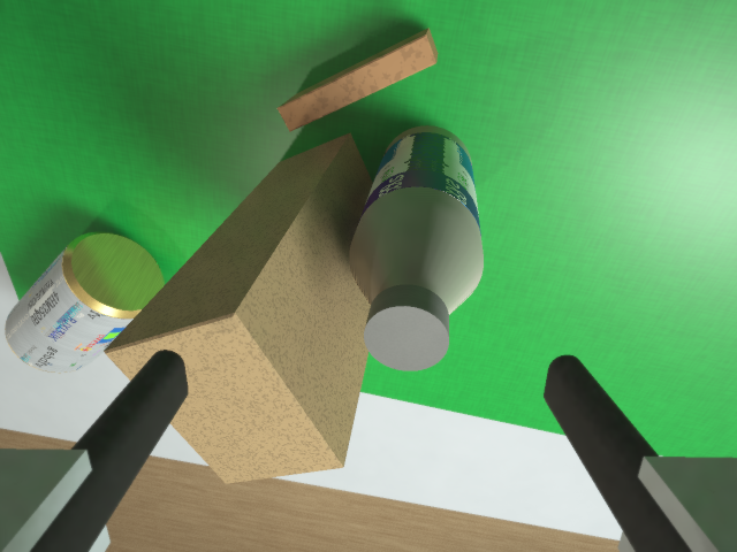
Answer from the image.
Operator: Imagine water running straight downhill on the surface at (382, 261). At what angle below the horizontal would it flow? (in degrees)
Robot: 63
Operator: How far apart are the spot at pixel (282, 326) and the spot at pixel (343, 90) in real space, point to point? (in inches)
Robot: 6
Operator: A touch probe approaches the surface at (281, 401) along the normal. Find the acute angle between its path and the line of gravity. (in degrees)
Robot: 0
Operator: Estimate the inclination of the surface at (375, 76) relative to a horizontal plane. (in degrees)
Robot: 0
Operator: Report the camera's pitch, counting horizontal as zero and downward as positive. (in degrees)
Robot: 56
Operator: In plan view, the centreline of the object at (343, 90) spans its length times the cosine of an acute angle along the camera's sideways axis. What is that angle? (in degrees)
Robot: 25
